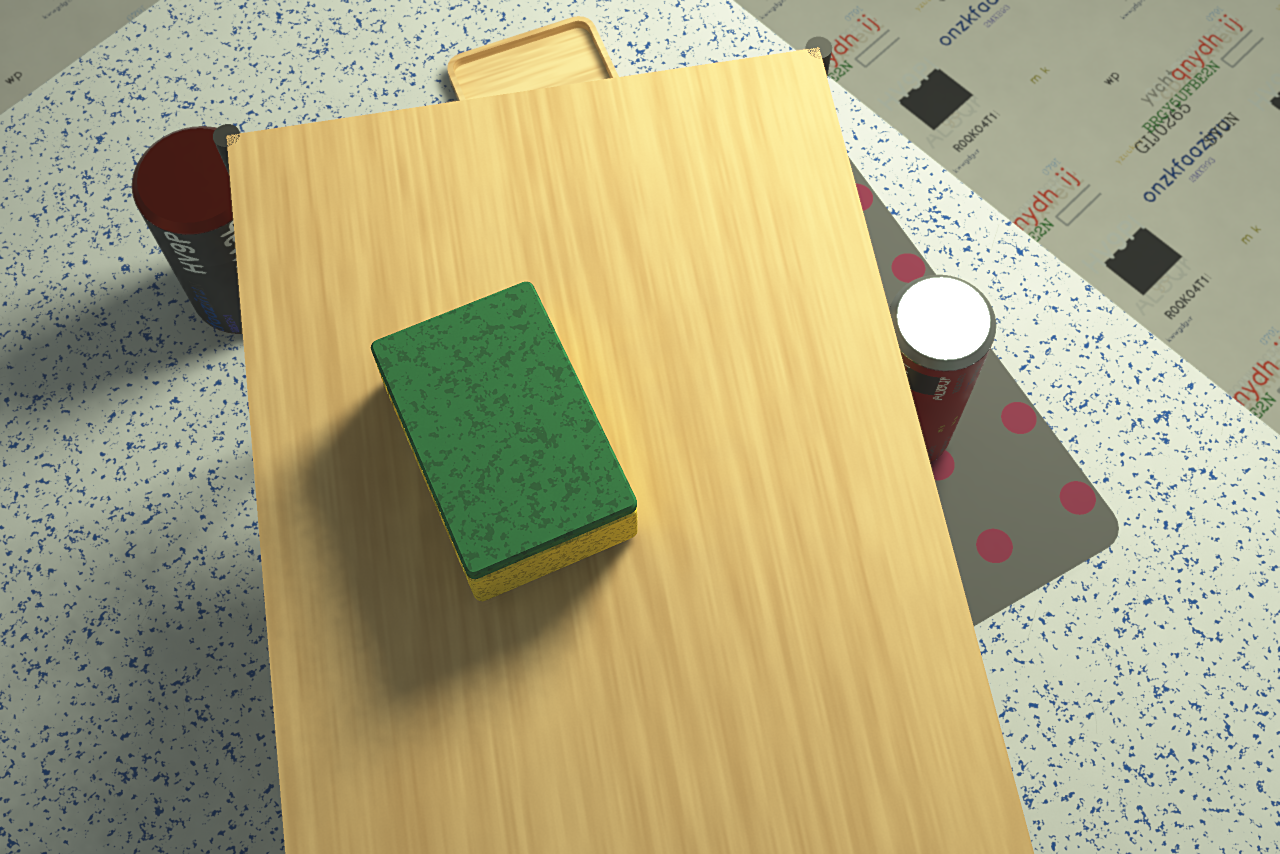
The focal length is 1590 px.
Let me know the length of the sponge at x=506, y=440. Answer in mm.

103 mm

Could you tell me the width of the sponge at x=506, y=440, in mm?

64 mm

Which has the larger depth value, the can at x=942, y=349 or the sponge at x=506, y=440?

the can

